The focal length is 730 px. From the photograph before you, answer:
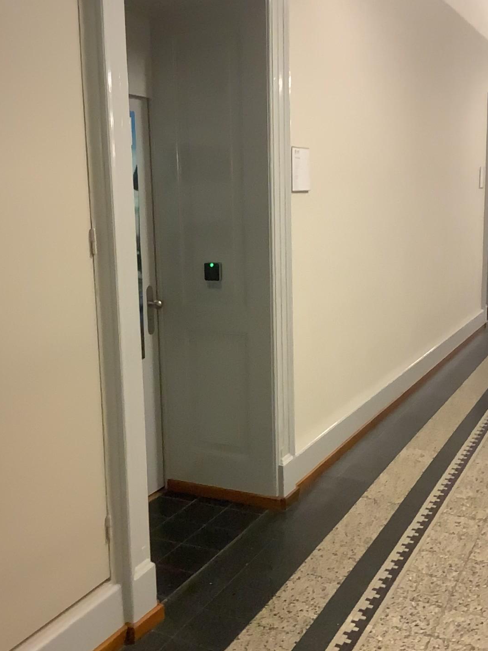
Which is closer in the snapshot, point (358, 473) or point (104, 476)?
point (104, 476)

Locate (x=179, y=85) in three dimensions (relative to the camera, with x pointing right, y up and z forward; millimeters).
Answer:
(-302, 1135, 3449)

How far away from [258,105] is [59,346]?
63.6 inches

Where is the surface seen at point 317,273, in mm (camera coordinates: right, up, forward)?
(395, 277, 3926)

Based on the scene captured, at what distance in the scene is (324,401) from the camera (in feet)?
13.6

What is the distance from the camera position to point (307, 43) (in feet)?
11.9

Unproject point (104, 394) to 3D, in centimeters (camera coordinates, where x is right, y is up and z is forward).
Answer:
(-45, -22, 239)

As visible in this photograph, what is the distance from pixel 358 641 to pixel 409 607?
30 centimetres

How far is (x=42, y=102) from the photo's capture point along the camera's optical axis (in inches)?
81.5

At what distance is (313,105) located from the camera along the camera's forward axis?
3.74 metres

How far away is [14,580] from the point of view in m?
2.10

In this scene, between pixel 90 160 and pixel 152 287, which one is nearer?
pixel 90 160

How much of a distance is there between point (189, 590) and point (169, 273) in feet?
5.05

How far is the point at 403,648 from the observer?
2.44 metres

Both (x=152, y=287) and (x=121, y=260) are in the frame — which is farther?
(x=152, y=287)

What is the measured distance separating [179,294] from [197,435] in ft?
2.39

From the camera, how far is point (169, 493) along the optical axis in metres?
3.80

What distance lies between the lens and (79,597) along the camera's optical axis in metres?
2.37

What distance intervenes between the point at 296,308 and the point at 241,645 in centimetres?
175

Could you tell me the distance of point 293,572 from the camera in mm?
2950

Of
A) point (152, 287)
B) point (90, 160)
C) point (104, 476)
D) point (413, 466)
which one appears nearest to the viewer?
point (90, 160)

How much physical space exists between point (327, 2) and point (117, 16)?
1.92 meters

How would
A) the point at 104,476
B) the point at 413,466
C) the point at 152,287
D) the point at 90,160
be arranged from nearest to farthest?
the point at 90,160 → the point at 104,476 → the point at 152,287 → the point at 413,466
